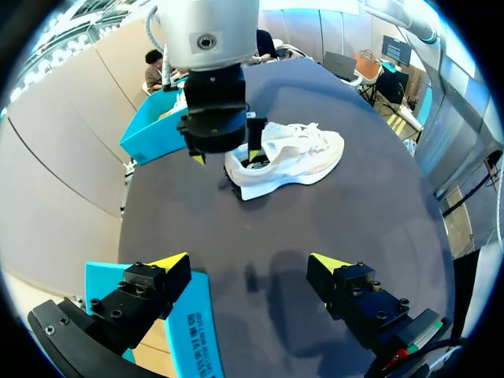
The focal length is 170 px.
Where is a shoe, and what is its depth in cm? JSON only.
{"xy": [296, 157], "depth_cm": 30.3}
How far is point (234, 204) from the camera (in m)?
0.382
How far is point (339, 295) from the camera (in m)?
0.065
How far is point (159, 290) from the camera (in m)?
0.061
